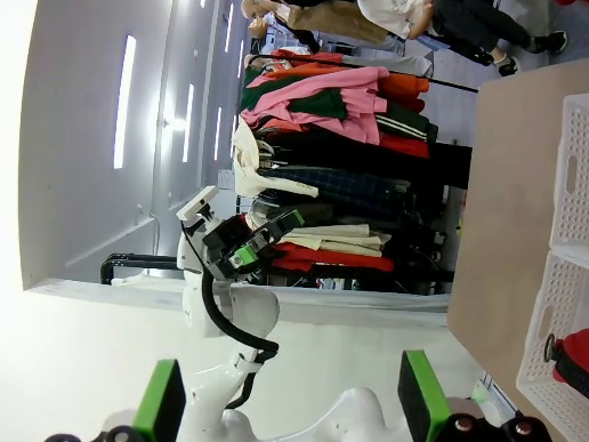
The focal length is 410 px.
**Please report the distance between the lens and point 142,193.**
around 3.23 metres

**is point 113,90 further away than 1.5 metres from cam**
yes

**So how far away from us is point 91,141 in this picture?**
around 2.27 metres

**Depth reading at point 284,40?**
around 4.01 metres

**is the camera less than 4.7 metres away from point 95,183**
yes

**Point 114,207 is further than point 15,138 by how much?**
around 1.27 metres

